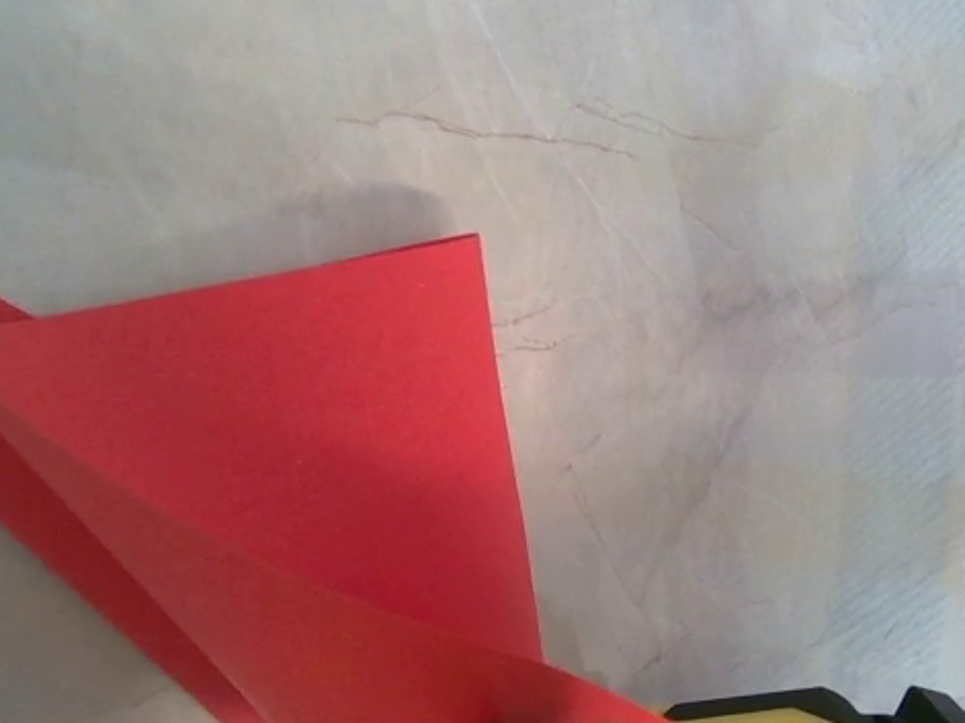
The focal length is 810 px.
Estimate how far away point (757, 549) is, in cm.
22.1
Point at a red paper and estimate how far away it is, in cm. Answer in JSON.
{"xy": [259, 465], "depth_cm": 9.8}
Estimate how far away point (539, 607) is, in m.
0.152
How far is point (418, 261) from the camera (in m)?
0.118
